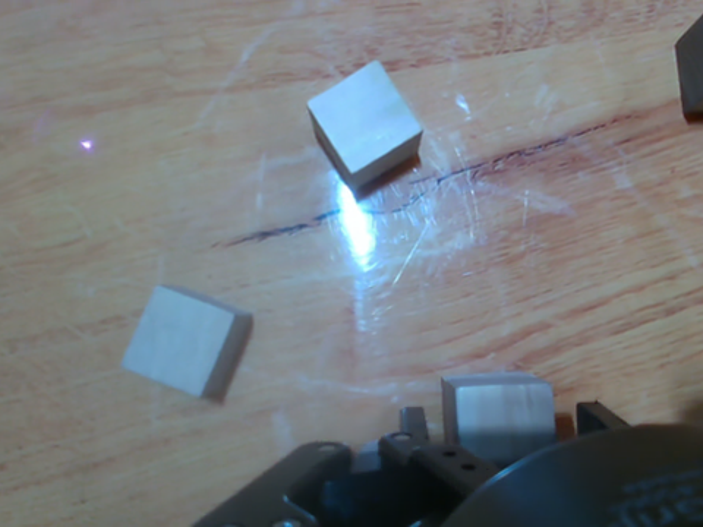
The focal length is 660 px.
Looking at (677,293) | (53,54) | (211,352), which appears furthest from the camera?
(53,54)

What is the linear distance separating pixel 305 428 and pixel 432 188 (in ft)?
0.342

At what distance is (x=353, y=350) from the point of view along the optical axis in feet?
0.830

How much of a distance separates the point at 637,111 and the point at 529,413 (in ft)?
0.433

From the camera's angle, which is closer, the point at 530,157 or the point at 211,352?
the point at 211,352

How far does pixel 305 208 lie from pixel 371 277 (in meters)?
0.037

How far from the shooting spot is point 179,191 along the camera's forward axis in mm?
262

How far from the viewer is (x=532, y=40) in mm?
259

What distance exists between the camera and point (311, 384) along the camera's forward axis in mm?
253

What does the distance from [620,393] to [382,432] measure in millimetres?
91

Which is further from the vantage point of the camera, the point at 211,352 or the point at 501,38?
the point at 501,38

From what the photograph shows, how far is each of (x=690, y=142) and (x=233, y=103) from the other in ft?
0.587

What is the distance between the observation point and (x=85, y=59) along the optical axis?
0.269m

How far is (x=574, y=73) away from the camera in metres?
0.257

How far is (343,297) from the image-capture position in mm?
255

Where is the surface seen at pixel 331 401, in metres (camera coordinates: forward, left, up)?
(0.252, 0.007, -0.053)

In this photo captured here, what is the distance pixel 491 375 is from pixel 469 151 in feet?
0.287

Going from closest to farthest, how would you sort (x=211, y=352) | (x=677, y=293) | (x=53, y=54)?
(x=211, y=352) < (x=677, y=293) < (x=53, y=54)

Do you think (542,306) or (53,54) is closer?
(542,306)

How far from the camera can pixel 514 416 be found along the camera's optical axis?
0.199 metres

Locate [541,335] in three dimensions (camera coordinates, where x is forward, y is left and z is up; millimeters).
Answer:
(249, -72, -28)

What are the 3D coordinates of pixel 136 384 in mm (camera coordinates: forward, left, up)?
(257, 81, -46)

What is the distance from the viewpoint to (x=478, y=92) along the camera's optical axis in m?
0.259
